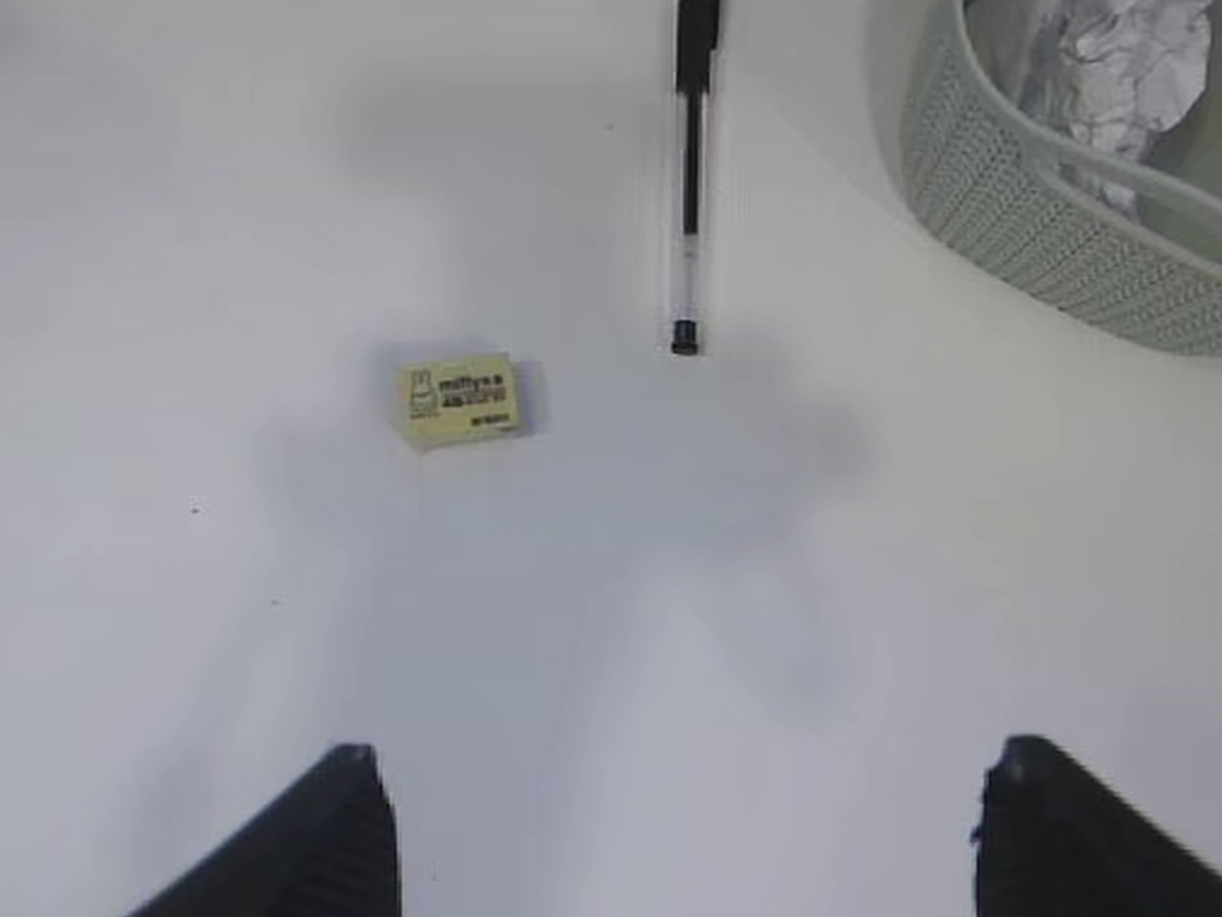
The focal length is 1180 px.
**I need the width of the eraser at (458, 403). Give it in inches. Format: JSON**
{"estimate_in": 1.3}

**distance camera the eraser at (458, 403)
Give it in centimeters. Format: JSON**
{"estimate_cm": 32.9}

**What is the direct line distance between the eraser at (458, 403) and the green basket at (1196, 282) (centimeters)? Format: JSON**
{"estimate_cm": 19.6}

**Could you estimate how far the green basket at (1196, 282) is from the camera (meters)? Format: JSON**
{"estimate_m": 0.298}

